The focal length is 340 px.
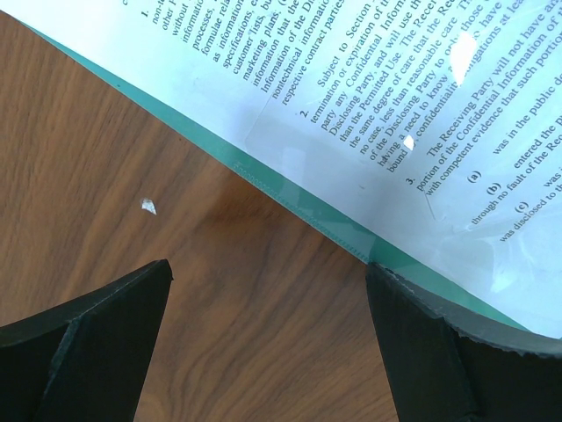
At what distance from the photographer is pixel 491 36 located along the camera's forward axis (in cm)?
10.7

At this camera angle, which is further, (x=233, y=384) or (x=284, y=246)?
(x=233, y=384)

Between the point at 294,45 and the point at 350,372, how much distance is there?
15.6 centimetres

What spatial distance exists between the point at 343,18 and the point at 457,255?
10.0cm

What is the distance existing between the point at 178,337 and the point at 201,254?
0.200 feet

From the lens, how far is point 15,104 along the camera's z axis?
0.156 meters

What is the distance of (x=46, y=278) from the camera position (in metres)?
0.200

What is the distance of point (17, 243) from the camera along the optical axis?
19.3cm

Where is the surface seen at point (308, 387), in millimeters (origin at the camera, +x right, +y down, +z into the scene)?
(12, 96, 188)

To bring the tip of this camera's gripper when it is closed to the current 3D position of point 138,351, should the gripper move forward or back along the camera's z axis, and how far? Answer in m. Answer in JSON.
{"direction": "back", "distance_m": 0.032}

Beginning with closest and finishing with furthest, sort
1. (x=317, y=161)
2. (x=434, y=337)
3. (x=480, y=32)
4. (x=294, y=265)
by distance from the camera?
(x=434, y=337), (x=480, y=32), (x=317, y=161), (x=294, y=265)

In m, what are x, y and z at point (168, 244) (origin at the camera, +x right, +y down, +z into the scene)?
(-0.059, 0.015, 0.170)

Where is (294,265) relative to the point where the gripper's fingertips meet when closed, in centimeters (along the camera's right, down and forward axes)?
(1.2, -0.1, 1.0)

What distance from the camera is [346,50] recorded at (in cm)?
11.7

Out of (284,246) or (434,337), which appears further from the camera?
(284,246)

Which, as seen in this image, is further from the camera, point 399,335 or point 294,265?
point 294,265

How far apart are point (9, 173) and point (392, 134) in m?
0.188

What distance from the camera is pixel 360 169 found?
13.3 cm

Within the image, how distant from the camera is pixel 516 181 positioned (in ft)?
0.401

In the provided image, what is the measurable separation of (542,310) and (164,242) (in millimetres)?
171

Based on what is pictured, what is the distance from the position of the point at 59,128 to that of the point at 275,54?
0.353 ft

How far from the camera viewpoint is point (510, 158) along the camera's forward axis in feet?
0.393

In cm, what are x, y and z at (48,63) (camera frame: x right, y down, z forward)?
(-10.2, -6.4, 14.4)

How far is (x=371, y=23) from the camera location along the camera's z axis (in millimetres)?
113

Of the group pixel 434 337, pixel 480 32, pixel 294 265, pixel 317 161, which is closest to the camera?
pixel 434 337

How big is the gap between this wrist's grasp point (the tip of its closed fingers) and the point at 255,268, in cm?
1.7

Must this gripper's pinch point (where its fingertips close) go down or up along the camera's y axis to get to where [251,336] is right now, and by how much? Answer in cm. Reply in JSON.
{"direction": "down", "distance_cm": 4.1}
